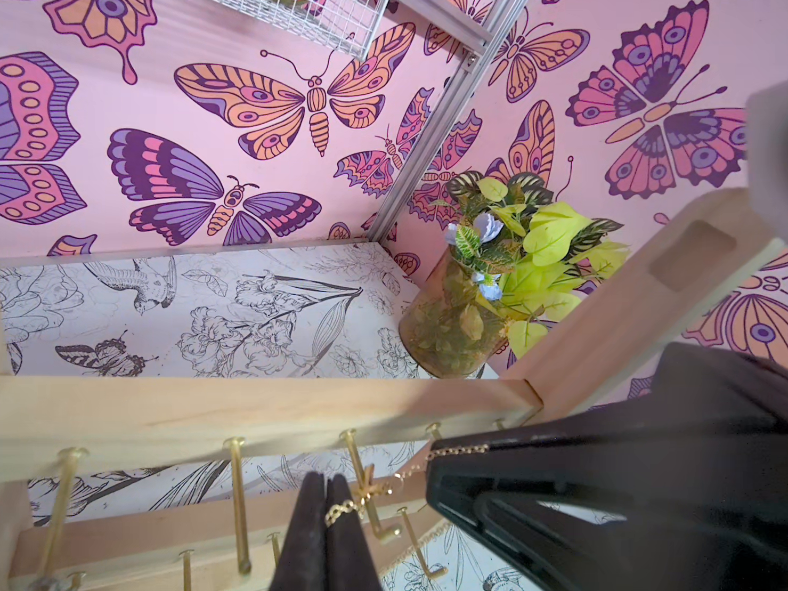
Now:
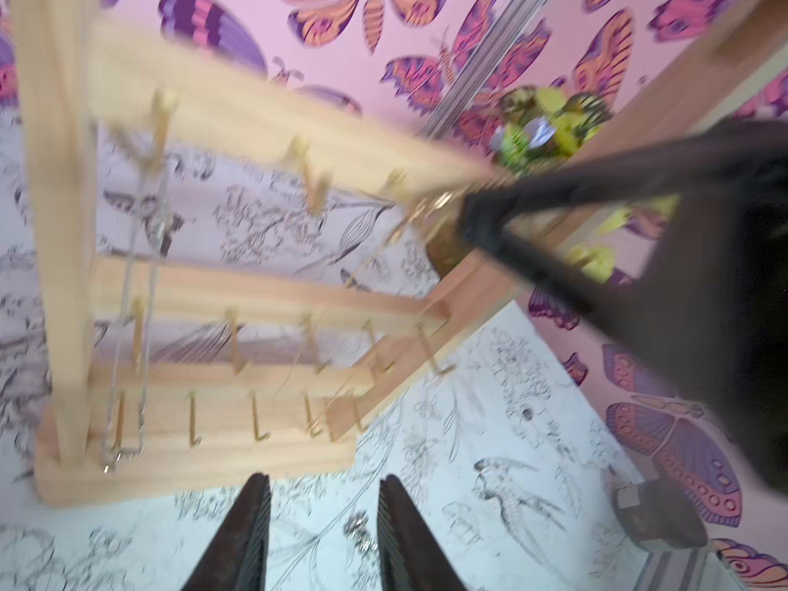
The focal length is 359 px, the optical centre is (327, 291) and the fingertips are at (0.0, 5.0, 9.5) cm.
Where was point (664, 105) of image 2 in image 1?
[619, 309]
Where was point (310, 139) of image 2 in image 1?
[243, 439]
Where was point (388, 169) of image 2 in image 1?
[336, 433]
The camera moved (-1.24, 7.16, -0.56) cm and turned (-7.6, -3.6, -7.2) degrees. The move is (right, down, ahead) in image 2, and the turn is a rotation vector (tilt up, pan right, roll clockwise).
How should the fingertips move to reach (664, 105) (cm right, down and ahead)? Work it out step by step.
Match in image 1: (619, 309)
Lens distortion: small
Corrected for the turn = (619, 309) rotated by (7.6, 3.6, 7.2) degrees = (655, 301)
Disparity in y = 301 − 105 = 196 px
Pixels from centre = 301 − 291 = 10 px
Depth = (focal length × move down − pixels from centre × move ahead) / disparity = (359 × 7.16 − 10 × (-0.56)) / 196 = (2570.44 − (-5.6)) / 196 = 2576.04 / 196 = 13.1 cm
Right of the camera ≈ 12.4 cm
Down from the camera ≈ -6.4 cm
From the fingertips = (right, down, depth) − fingertips = (12.4, -6.4, 13.1) − (0.0, 5.0, 9.5) = (12.4, -11.4, 3.6) cm
Between the fingers? no
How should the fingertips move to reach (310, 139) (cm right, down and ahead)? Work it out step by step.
Match in image 1: (243, 439)
Lens distortion: small
Corrected for the turn = (243, 439) rotated by (7.6, 3.6, 7.2) degrees = (255, 375)
Disparity in y = 375 − 139 = 236 px
Pixels from centre = 375 − 291 = 84 px
Depth = (focal length × move down − pixels from centre × move ahead) / disparity = (359 × 7.16 − 84 × (-0.56)) / 236 = (2570.44 − (-47.04)) / 236 = 2617.48 / 236 = 11.1 cm
Right of the camera ≈ -0.5 cm
Down from the camera ≈ -4.4 cm
From the fingertips = (right, down, depth) − fingertips = (-0.5, -4.4, 11.1) − (0.0, 5.0, 9.5) = (-0.5, -9.4, 1.6) cm
Between the fingers? no
